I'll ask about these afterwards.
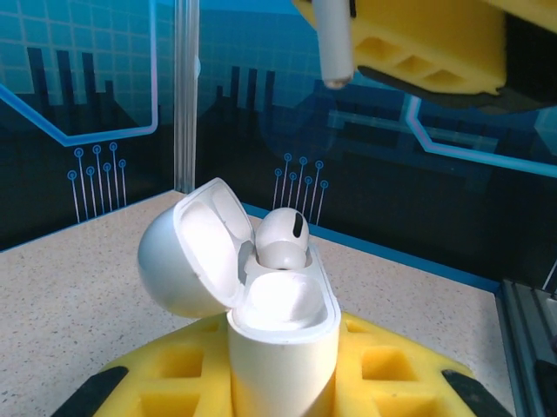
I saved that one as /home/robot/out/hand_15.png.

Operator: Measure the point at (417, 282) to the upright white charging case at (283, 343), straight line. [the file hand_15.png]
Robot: roughly 0.581 metres
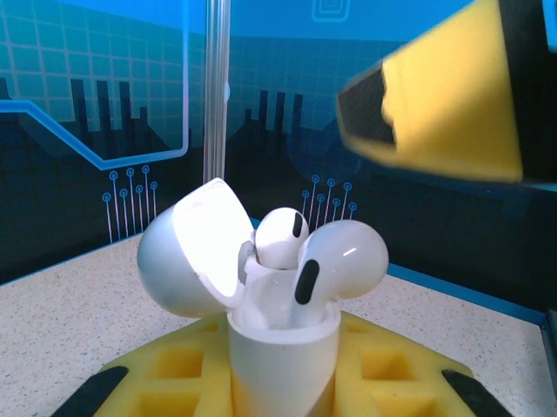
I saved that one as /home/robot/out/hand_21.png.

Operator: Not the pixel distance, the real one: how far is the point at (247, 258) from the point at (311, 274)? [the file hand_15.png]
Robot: Straight line: 0.016 metres.
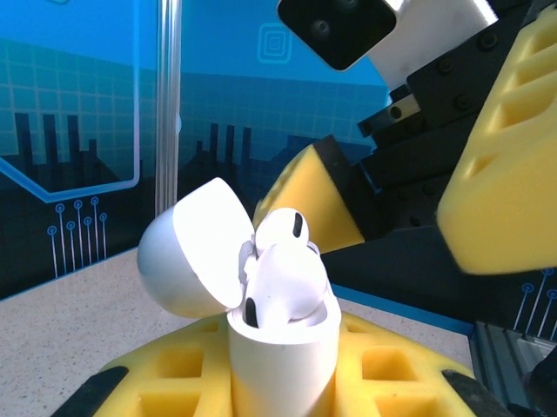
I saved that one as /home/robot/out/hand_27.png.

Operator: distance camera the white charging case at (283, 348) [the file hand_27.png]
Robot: Around 0.053 metres.
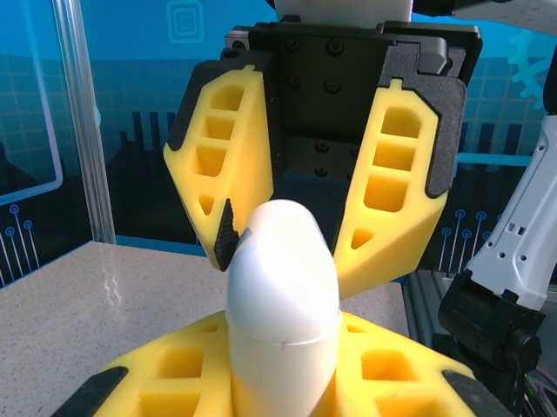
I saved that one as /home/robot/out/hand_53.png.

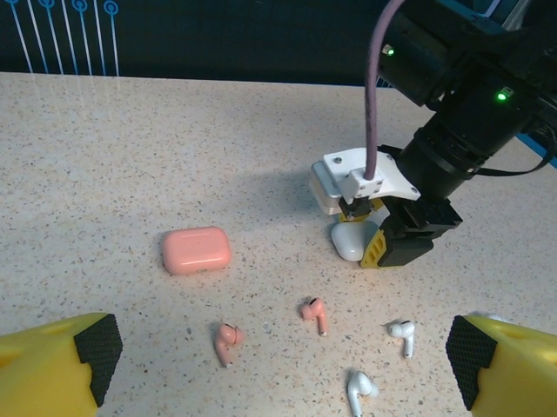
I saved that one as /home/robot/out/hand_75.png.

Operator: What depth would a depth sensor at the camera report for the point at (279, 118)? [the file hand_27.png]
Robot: The point at (279, 118) sits about 0.713 metres away.
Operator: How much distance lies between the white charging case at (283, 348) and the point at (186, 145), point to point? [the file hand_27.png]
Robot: Straight line: 0.818 metres.
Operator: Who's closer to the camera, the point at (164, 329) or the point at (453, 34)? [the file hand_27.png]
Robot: The point at (453, 34) is closest.
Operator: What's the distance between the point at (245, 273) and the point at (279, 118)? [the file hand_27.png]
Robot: The distance is about 0.679 metres.
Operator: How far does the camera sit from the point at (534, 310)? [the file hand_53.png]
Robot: I'd estimate 0.325 metres.
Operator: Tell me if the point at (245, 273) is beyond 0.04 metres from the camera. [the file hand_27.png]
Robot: yes
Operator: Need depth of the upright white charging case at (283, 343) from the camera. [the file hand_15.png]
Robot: 0.053 metres or so.
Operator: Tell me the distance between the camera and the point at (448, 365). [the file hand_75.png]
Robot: It's about 0.301 metres away.
